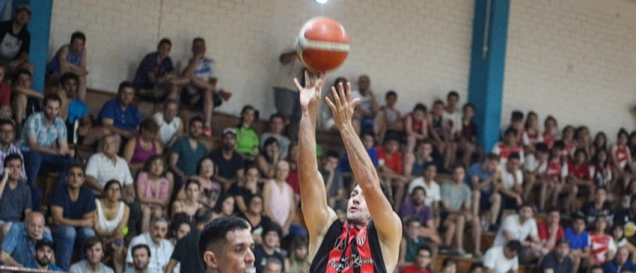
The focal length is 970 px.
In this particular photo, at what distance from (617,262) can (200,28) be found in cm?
624

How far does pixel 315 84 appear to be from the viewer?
5273mm

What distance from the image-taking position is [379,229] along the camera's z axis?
17.0ft

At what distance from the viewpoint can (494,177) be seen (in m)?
12.9

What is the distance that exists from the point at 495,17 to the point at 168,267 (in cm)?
716

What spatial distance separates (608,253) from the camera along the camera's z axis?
42.2 feet

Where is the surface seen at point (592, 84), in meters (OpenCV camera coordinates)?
(4.48, -0.86, 15.80)

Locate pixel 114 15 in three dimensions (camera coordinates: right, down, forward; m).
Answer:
(-2.48, -1.47, 11.80)

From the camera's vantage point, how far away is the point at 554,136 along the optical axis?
1453 centimetres

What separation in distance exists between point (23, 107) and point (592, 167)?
846 centimetres

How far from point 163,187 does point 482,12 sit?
6519 mm

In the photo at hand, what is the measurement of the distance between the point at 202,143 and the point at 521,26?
20.7 ft

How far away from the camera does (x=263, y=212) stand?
413 inches

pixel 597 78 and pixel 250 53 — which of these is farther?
pixel 597 78

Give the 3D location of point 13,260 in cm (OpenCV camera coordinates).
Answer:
(-264, 108, 841)

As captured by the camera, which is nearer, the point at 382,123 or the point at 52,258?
the point at 52,258

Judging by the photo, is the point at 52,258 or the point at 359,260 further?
the point at 52,258

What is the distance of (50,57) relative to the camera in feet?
36.7

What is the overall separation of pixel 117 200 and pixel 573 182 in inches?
289

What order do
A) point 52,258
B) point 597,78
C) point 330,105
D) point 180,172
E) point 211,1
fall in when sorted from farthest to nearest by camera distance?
point 597,78, point 211,1, point 180,172, point 52,258, point 330,105

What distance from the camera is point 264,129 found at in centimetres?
1232

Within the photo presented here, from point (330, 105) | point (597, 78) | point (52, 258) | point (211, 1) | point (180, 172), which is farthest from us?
point (597, 78)

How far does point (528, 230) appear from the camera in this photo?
488 inches
